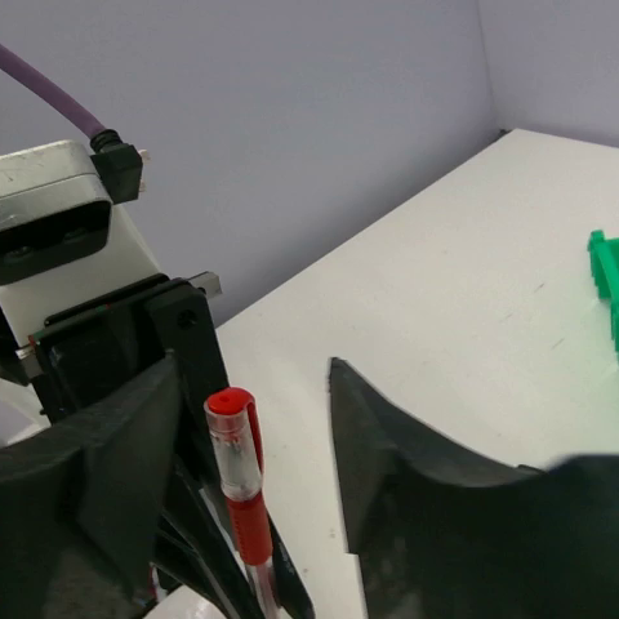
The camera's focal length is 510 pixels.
### how much to nudge the hand left or right for the red pen
(in mm) Tell me briefly.
Maybe 3 millimetres left.

### Distance of the red pen from the lens, in mm? Tell me briefly.
116 millimetres from the camera.

